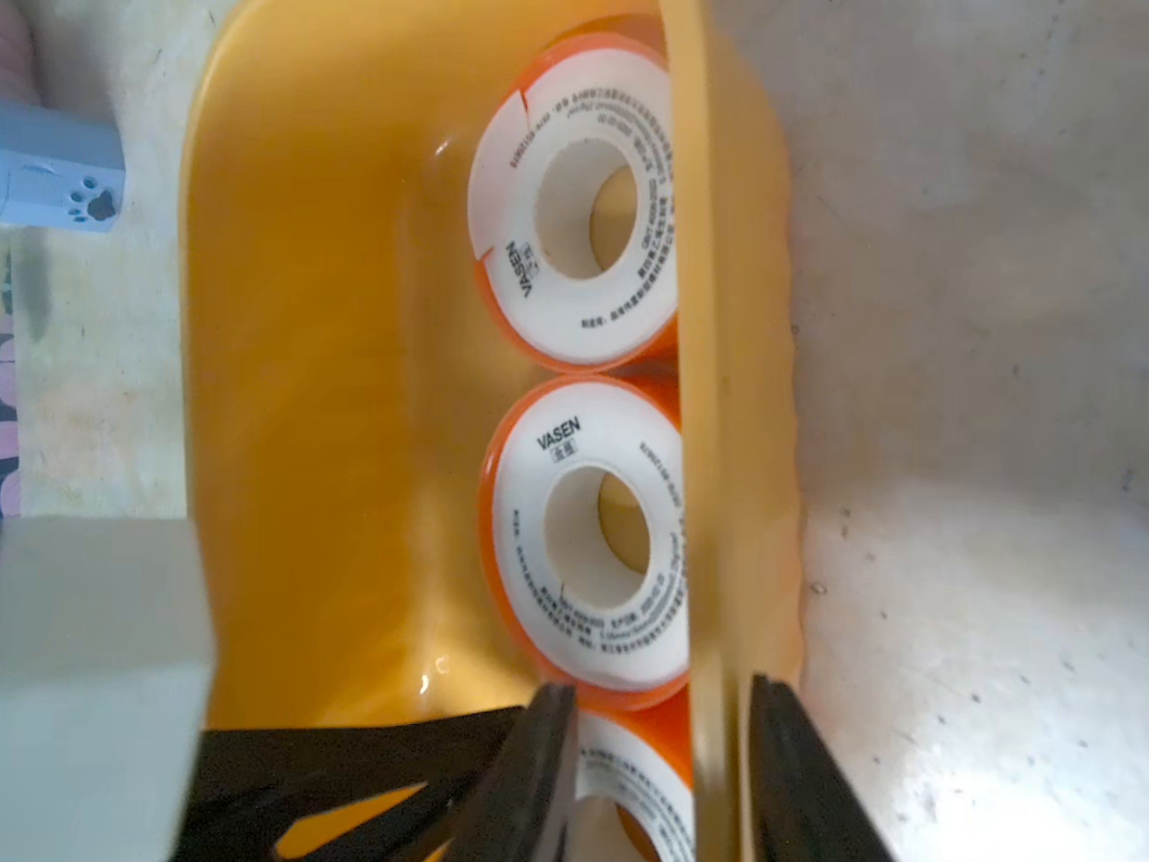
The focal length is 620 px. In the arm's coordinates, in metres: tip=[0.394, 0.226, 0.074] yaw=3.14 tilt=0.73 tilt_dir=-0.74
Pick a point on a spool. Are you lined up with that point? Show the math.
Spool: at (600, 622)
Where the gripper would land if it went straight down: (787, 597)
Error right in the picture ≈ -0.034 m
Error up in the picture ≈ -0.004 m
Picture right, in the arm's axes = (cos(yaw), sin(yaw)) = (cos(3.14), sin(3.14)) = (-1.000, 0.002)
Picture up, in the arm's axes = (-sin(yaw), cos(yaw)) = (-0.002, -1.000)
Move = error right × picture right + error up × picture up = -0.034 × (-1.000, 0.002) + (-0.004) × (-0.002, -1.000) = (0.034, 0.004) m
New position = tip + move = (0.394, 0.226) + (0.034, 0.004) = (0.428, 0.230) m
Length of the move = √(0.034² + 0.004²) = 0.034 m
Lined up (within 0.02 m)? 0.034 ≥ 0.02, so no
